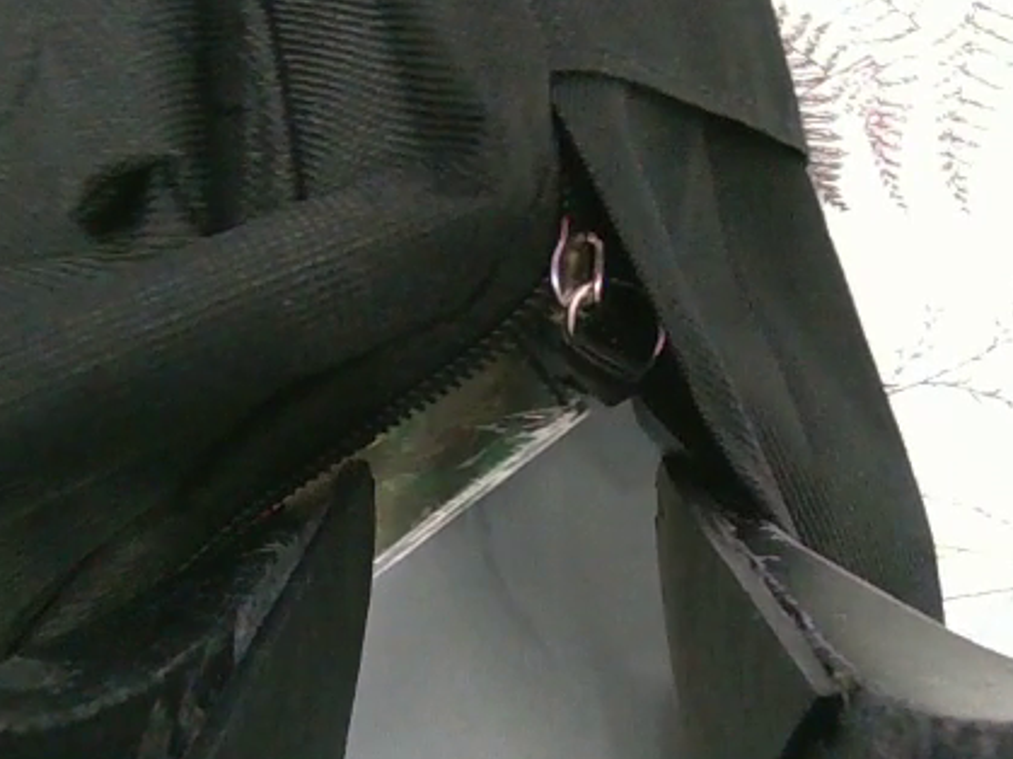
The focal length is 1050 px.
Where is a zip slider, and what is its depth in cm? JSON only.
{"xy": [603, 315], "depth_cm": 13.5}
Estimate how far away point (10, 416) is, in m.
0.092
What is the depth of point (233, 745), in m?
0.080
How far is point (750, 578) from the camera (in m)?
0.098
